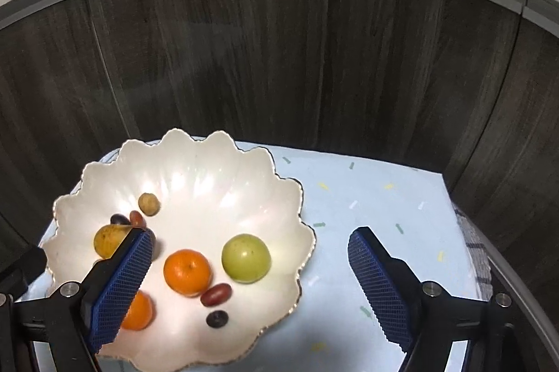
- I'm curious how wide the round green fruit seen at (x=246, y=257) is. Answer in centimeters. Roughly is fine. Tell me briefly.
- I'd say 5 cm.
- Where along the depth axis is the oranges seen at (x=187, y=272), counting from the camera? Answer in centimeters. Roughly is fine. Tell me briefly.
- Close to 24 cm.
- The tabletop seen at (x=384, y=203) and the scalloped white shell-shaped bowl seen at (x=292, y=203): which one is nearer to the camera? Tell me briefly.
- The scalloped white shell-shaped bowl is closer.
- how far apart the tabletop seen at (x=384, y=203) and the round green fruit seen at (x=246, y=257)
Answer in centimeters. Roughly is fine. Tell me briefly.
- About 20 cm apart.
